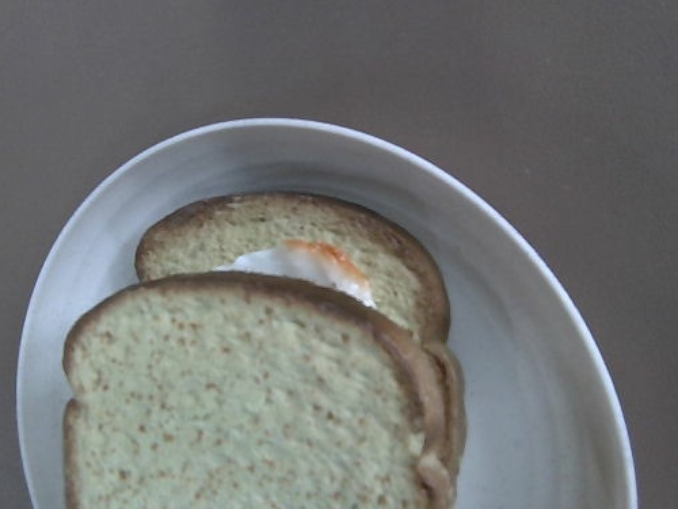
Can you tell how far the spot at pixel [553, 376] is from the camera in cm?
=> About 16.8 cm
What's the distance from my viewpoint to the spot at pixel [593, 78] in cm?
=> About 16.5 cm
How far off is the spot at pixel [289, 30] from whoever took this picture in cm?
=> About 19.6 cm
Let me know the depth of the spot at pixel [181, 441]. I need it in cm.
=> About 16.3 cm
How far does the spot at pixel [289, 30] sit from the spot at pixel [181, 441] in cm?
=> About 12.6 cm
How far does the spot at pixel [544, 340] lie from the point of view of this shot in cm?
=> About 16.7 cm
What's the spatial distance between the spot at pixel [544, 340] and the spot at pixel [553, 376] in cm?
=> About 1.0 cm
